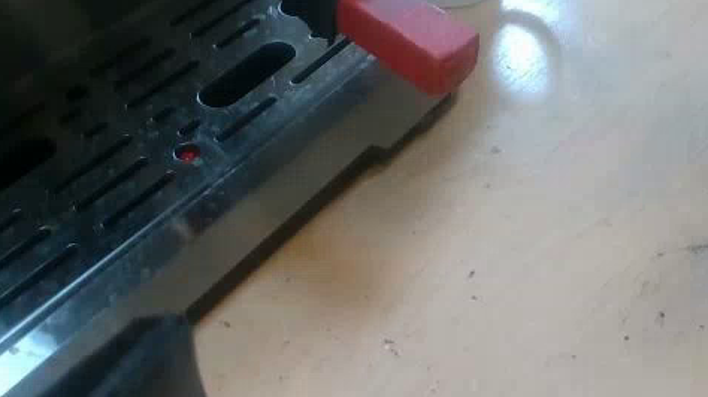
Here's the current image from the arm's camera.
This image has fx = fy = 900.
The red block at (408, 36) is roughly 26mm across.
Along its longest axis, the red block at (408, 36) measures 52mm.
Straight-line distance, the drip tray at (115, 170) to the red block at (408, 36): 156mm.
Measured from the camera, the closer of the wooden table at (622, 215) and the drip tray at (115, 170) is the drip tray.
